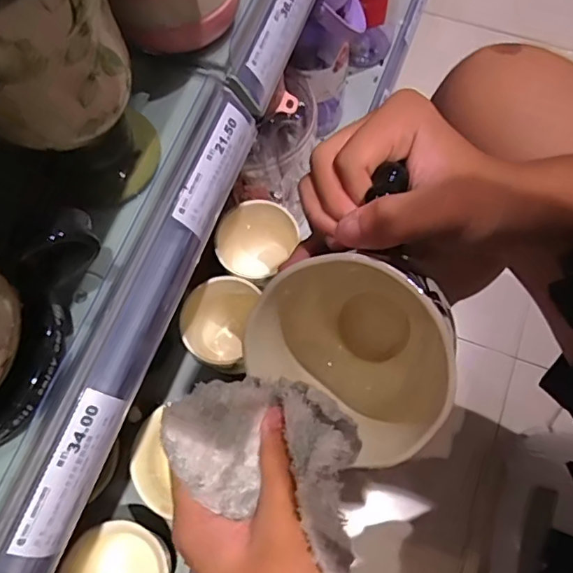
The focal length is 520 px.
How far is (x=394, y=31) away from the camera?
771mm

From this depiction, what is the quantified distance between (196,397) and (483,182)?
0.548 feet

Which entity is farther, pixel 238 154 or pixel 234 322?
pixel 234 322

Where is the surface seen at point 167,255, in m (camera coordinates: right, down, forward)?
(-0.077, -0.020, 0.338)

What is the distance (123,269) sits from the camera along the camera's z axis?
314mm

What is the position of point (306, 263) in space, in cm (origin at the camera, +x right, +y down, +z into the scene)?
(0.9, -1.1, 24.2)

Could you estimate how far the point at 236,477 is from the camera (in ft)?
0.795

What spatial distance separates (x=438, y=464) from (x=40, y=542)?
1.956 feet

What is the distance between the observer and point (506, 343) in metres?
0.798

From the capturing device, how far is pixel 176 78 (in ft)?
1.153

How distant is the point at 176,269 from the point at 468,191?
19.8 cm

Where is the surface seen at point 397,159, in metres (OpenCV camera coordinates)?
(0.051, -0.058, 0.241)

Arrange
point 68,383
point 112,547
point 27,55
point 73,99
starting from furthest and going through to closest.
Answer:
point 112,547
point 68,383
point 73,99
point 27,55

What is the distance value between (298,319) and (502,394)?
0.615 metres

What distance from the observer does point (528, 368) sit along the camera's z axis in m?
0.797

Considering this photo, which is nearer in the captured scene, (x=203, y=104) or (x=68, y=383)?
(x=68, y=383)

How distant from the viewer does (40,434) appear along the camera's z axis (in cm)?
28.0

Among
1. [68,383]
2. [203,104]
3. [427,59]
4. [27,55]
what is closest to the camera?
[27,55]

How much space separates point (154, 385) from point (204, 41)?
1.289ft

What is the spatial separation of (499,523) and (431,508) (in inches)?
3.54

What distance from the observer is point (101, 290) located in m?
0.305

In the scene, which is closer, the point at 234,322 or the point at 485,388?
the point at 234,322

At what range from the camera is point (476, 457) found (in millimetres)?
747
